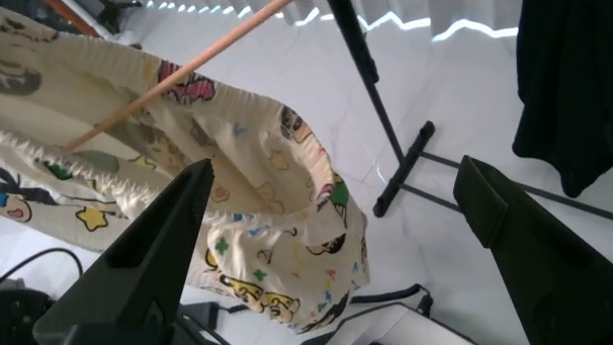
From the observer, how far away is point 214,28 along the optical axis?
7.469 feet

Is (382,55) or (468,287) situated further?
(382,55)

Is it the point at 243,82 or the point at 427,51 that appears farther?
the point at 243,82

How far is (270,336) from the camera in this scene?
1.117 meters

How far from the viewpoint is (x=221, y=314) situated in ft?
4.087

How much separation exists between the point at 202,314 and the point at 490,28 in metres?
1.585

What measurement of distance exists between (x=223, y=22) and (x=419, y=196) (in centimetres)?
186.9

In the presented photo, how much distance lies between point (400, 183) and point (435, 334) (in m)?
0.553

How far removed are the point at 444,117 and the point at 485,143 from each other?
0.587ft

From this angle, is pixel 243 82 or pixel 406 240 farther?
pixel 243 82

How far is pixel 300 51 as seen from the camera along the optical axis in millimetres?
1744

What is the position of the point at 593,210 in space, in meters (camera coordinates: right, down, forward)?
(0.787, 0.105, 0.870)

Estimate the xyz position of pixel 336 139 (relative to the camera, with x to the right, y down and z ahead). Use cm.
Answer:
(12.8, -14.2, 139.1)

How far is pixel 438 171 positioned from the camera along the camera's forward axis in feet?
3.716

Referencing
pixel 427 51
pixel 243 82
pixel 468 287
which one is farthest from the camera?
pixel 243 82

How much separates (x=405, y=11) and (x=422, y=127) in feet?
2.011

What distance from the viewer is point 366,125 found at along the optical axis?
4.421 ft

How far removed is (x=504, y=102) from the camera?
1.126 m

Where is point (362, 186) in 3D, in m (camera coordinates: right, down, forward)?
(0.213, 0.053, 1.234)

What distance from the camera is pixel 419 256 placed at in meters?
1.032

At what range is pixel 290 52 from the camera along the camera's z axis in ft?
5.845

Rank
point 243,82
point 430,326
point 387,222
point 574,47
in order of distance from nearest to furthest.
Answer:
1. point 574,47
2. point 430,326
3. point 387,222
4. point 243,82

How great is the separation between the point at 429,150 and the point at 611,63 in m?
0.825
